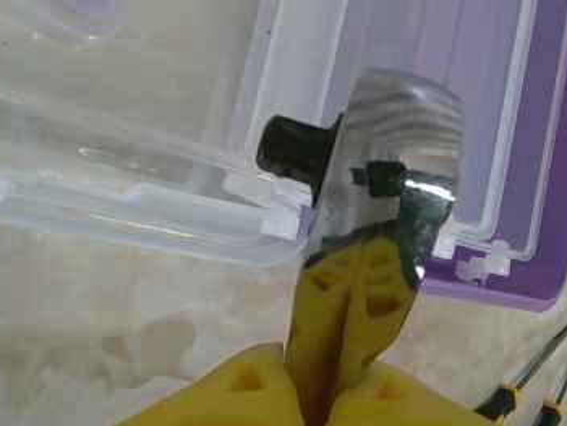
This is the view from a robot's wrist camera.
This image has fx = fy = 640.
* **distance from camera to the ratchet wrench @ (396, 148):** 7.1cm
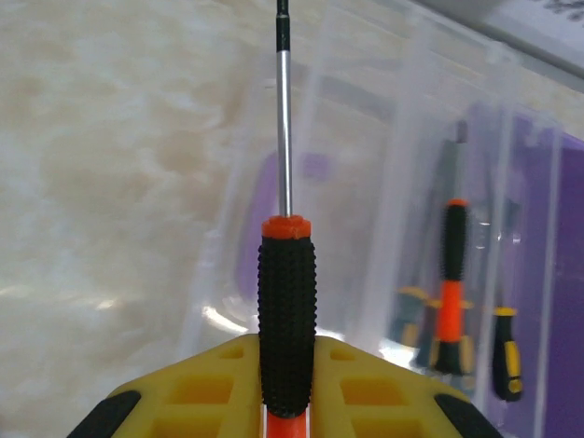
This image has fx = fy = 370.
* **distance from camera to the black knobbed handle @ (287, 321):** 8.0cm
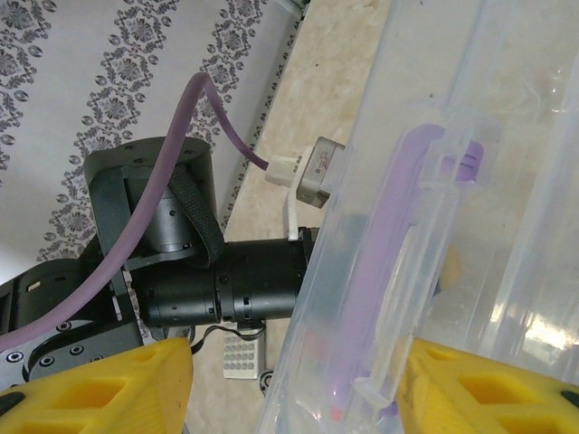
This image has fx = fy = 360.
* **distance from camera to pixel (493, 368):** 7.2cm
